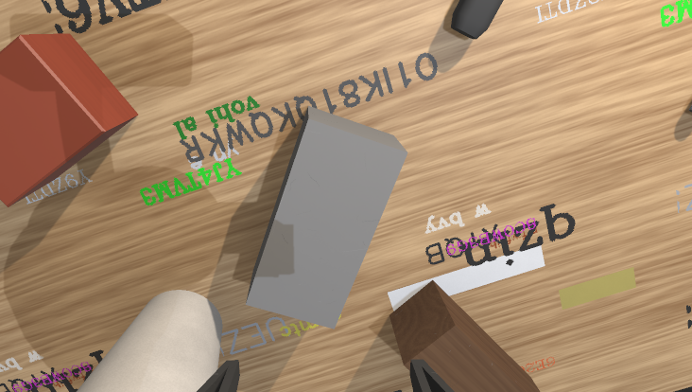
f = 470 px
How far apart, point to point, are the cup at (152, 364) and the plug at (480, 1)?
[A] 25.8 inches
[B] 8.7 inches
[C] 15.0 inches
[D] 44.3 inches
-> B
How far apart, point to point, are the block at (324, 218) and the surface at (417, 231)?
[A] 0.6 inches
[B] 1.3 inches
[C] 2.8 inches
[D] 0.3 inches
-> C
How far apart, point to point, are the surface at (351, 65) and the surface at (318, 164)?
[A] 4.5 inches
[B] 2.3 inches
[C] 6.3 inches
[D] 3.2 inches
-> B
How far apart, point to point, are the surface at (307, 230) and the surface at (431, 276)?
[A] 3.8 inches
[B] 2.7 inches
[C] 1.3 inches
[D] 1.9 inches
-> A
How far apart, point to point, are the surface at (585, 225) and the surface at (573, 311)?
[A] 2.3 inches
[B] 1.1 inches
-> A
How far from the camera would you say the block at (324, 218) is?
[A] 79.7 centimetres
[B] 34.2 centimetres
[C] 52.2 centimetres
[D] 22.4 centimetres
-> D
